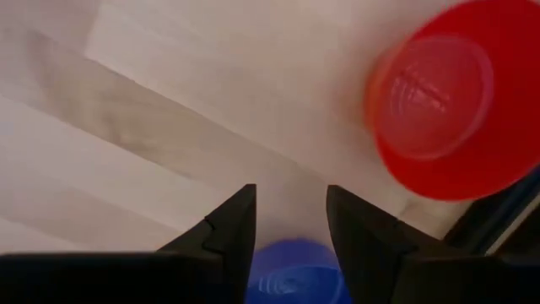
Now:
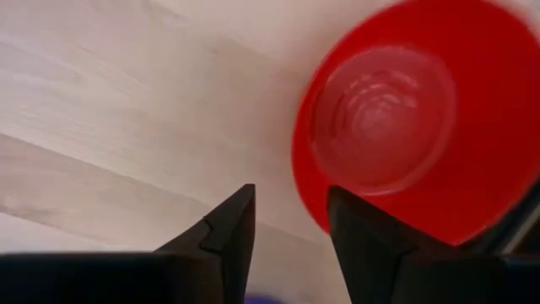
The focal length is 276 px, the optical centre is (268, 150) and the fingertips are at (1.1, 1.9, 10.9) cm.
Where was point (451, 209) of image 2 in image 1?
[481, 169]
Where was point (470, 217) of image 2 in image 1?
[497, 175]
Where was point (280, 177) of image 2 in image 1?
[340, 133]
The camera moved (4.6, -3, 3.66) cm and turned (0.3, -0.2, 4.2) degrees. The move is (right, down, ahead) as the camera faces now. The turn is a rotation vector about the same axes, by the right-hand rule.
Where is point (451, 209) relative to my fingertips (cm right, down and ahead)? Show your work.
Match in image 1: (481, 169)
Lens distortion: small
Corrected for the turn = (481, 169) rotated by (-0.3, 0.2, -4.2) degrees = (483, 155)
Parallax in y = 155 − 209 = -54 px
Pixels from centre = 155 − 150 = 5 px
Depth = (focal length × move down − pixels from centre × move ahead) / parallax = (276 × (-3) − 5 × 3.66) / (-54) = (-828 − 18.3) / (-54) = -846.3 / (-54) = 15.7 cm
Right of the camera ≈ 10.6 cm
Down from the camera ≈ 3.4 cm
Offset = (right, down, depth) − fingertips = (10.6, 3.4, 15.7) − (1.1, 1.9, 10.9) = (9.5, 1.5, 4.8) cm
Between the fingers? no
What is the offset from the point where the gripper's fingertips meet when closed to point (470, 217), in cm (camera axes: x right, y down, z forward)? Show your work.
Match in image 1: (497, 175)
Lens distortion: small
Corrected for the turn = (497, 175) rotated by (-0.3, 0.2, -4.2) degrees = (500, 160)
Parallax in y = 160 − 217 = -57 px
Pixels from centre = 160 − 150 = 10 px
Depth = (focal length × move down − pixels from centre × move ahead) / parallax = (276 × (-3) − 10 × 3.66) / (-57) = (-828 − 36.6) / (-57) = -864.6 / (-57) = 15.2 cm
Right of the camera ≈ 11.3 cm
Down from the camera ≈ 3.7 cm
Offset = (right, down, depth) − fingertips = (11.3, 3.7, 15.2) − (1.1, 1.9, 10.9) = (10.2, 1.8, 4.3) cm
Between the fingers? no
